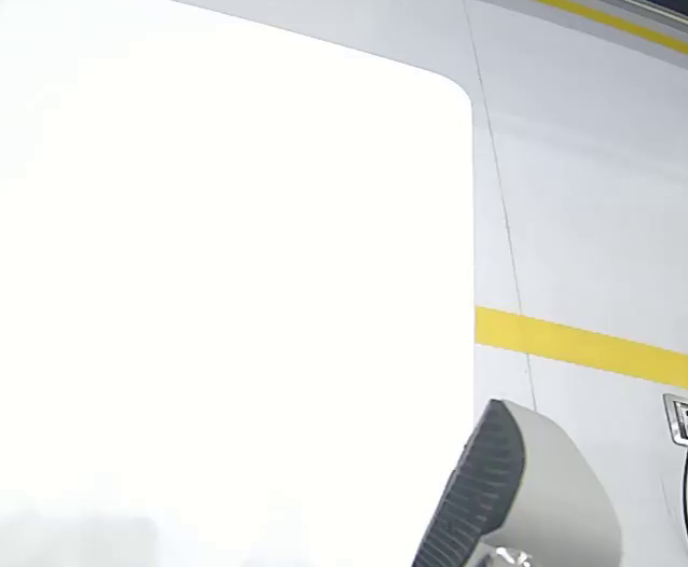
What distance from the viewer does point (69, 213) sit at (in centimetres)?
29.2

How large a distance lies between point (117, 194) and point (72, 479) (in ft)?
0.576

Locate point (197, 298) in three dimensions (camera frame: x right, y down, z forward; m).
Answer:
(-0.081, 0.009, 0.284)

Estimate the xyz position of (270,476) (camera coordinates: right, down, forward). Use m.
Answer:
(-0.034, 0.092, 0.236)

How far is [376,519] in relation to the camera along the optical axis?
24.0cm

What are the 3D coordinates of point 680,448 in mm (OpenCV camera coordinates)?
(688, 343, 1154)

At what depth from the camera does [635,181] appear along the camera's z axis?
173.1 cm

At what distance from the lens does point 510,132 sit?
1.678 meters

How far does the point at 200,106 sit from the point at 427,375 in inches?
9.54

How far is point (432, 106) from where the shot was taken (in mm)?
451

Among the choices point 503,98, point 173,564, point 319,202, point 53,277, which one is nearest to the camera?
point 173,564

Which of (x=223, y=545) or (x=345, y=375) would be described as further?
(x=345, y=375)

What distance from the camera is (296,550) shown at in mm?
219

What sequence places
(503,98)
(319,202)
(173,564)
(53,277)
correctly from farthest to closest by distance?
(503,98) → (319,202) → (53,277) → (173,564)

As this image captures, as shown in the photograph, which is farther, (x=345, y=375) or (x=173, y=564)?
(x=345, y=375)

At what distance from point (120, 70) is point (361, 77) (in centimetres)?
18.5

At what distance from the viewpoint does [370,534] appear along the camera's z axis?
0.234m

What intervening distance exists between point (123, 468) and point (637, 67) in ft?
7.951

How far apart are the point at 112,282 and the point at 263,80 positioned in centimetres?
21.4

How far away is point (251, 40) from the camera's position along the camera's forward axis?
439 millimetres

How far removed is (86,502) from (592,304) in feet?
4.347

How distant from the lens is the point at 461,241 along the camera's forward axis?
14.59 inches
